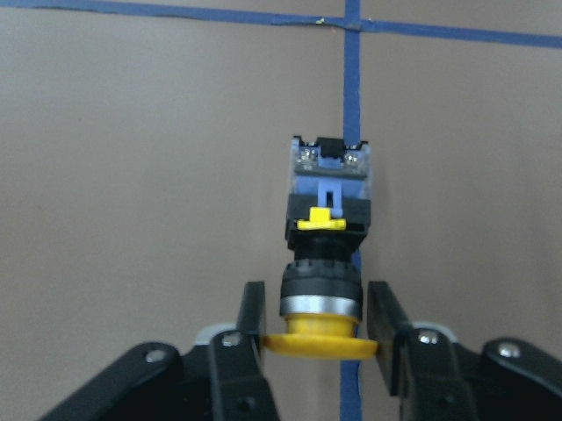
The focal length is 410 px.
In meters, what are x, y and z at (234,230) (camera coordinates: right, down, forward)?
(-0.027, 0.011, 0.208)

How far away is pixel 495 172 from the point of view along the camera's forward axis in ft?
0.74

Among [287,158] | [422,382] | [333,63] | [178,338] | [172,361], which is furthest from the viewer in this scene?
[333,63]

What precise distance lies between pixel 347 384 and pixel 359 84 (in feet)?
0.54

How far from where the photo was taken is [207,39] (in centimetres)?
24.7

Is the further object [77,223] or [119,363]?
[77,223]

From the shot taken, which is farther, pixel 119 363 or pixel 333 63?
pixel 333 63

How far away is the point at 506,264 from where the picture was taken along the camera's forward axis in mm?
210

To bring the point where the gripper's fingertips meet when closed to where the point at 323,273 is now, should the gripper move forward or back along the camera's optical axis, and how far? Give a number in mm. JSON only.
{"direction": "back", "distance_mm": 22}

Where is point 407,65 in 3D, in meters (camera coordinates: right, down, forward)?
(0.072, -0.087, 0.248)

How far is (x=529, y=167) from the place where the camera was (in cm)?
22.9

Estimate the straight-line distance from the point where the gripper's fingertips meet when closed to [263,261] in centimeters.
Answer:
5.2

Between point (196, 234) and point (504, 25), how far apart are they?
0.765ft

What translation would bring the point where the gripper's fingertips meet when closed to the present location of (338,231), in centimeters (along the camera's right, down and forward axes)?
(0.6, -3.1, -2.0)

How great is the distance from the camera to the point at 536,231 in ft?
0.71

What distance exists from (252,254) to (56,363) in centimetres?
10.0

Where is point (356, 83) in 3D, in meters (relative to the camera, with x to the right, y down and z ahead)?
(0.040, -0.074, 0.241)

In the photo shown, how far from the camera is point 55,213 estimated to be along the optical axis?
20.6 centimetres

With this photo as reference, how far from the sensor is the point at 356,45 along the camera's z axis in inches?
9.87

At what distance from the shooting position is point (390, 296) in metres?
0.14

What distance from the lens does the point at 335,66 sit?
245 millimetres

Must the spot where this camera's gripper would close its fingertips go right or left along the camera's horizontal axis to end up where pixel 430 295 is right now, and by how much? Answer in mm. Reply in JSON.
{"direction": "right", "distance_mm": 59}

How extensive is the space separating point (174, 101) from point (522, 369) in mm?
205

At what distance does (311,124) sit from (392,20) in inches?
3.67

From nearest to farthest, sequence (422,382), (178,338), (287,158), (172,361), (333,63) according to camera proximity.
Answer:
(422,382), (172,361), (178,338), (287,158), (333,63)

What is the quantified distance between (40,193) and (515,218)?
0.25m

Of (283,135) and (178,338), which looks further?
(283,135)
